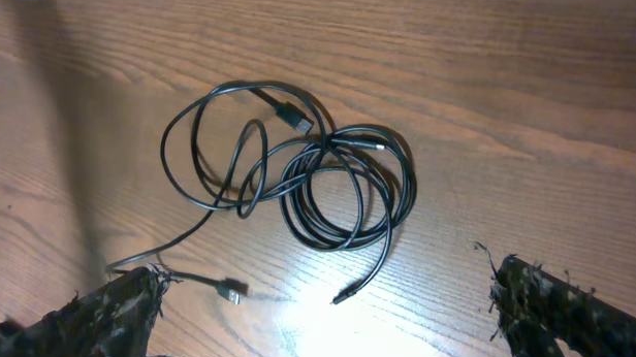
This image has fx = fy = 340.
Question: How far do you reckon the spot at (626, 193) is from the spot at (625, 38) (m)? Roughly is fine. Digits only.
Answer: 0.11

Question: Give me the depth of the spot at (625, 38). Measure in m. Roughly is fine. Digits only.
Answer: 0.24

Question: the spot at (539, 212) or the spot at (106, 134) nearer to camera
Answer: spot at (539, 212)

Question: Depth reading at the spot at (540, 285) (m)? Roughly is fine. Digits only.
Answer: 0.08

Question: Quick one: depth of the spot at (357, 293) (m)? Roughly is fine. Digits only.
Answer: 0.31

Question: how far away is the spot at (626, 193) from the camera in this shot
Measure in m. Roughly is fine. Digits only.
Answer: 0.24

